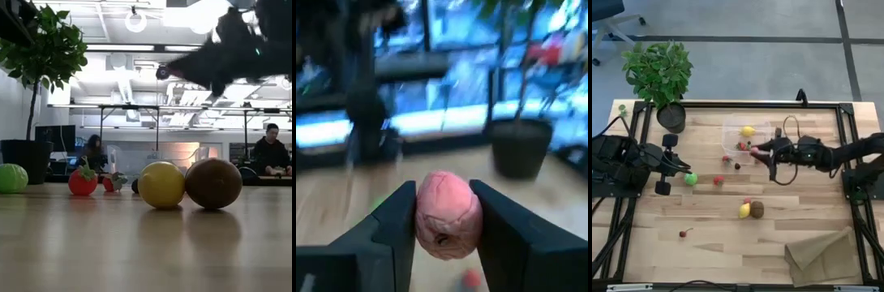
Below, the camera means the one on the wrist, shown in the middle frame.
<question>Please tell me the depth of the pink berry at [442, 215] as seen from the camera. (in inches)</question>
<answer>3.1</answer>
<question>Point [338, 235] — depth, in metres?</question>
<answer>0.371</answer>
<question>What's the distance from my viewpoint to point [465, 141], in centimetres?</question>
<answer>64.9</answer>
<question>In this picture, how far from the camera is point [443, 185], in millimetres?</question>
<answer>87</answer>
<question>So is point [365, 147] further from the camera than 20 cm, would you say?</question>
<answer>yes</answer>
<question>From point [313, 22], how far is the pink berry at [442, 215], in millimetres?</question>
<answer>300</answer>
